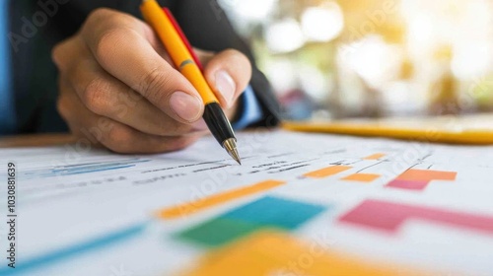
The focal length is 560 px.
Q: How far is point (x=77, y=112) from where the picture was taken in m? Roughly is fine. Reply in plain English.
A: From where the picture was taken, point (x=77, y=112) is about 0.35m away.
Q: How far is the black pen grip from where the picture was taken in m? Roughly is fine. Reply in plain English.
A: From where the picture was taken, the black pen grip is about 0.28m away.
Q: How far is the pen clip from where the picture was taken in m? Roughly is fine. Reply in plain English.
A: From where the picture was taken, the pen clip is about 0.33m away.
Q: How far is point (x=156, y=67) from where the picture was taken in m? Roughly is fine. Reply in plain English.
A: From where the picture was taken, point (x=156, y=67) is about 0.29m away.
